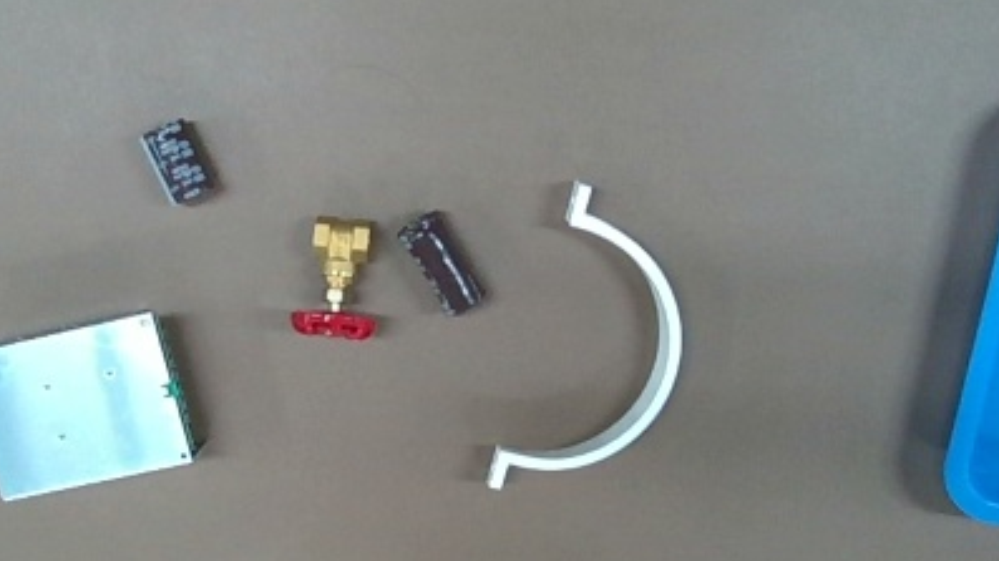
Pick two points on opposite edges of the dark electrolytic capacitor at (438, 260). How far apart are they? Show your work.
True span ≈ 6.3 cm
Edge pixels: (417, 219), (465, 311)
Span in pixels = √((465 − 417)² + (311 − 219)²) = 104 px
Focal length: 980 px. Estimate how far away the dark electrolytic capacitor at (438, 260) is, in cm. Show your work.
Depth = focal length × true span ÷ span in pixels = 980 × 6.3 ÷ 104 = 59.4 cm
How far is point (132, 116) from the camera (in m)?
0.61
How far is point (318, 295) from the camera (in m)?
0.62
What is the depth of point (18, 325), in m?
0.64
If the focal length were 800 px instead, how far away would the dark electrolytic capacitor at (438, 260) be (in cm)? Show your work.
Depth = focal length × true span ÷ span in pixels = 800 × 6.3 ÷ 104 = 48.5 cm
